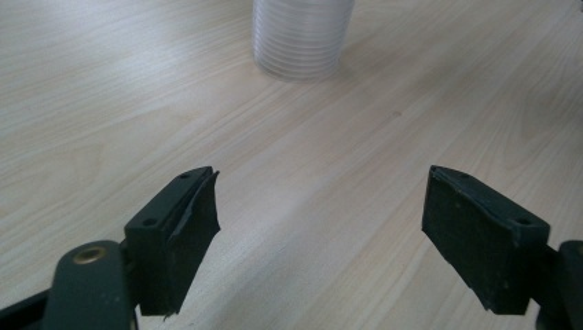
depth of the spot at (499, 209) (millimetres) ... 69
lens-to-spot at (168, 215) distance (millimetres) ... 71
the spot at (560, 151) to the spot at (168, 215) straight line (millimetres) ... 274
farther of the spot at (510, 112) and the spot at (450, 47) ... spot at (450, 47)
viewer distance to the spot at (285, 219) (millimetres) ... 162
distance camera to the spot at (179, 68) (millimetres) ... 222
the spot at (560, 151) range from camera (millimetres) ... 220
